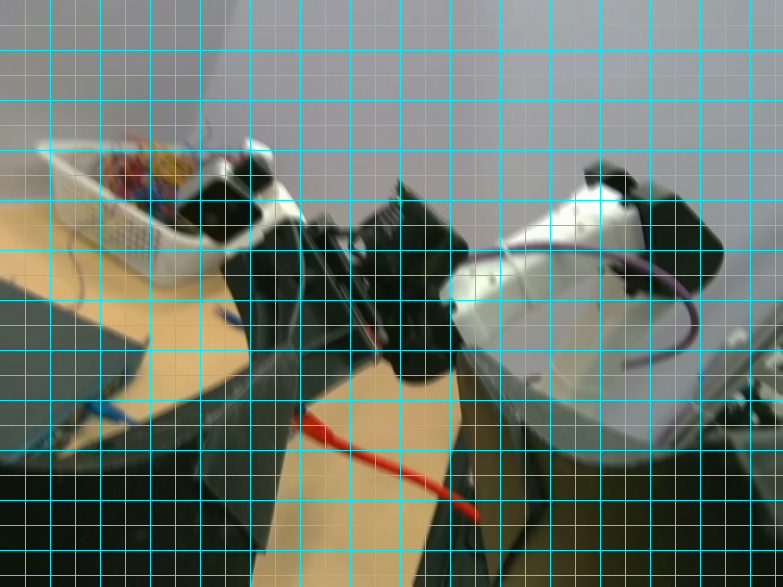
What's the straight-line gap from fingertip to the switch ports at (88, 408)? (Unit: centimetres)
38.1 cm
